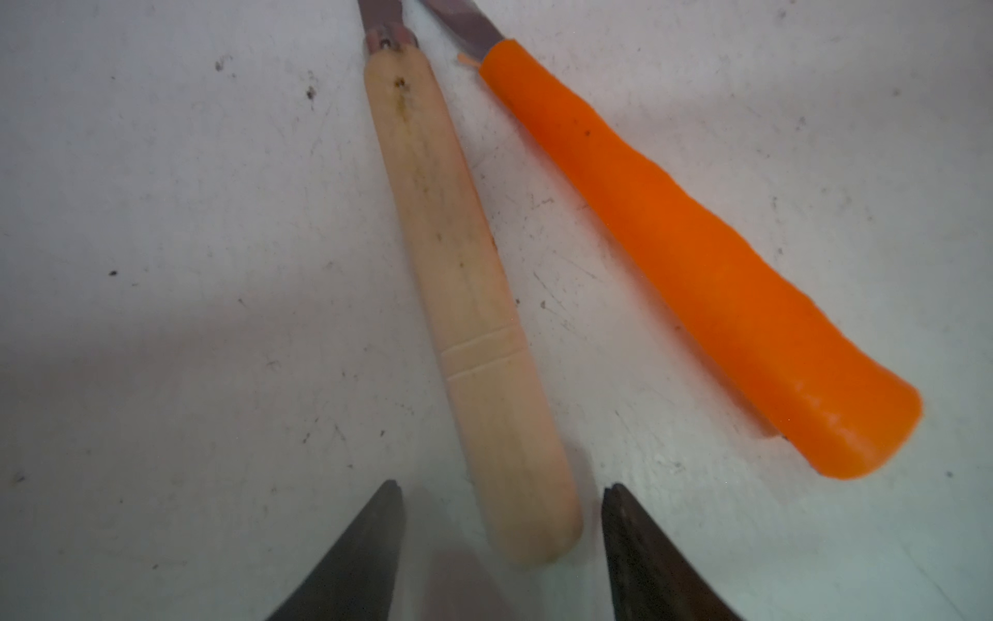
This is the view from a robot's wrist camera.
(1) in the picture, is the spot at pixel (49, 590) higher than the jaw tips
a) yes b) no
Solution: b)
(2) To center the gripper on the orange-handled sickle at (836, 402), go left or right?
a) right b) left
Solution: a)
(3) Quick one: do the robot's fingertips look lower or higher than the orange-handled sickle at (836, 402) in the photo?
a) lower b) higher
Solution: a)
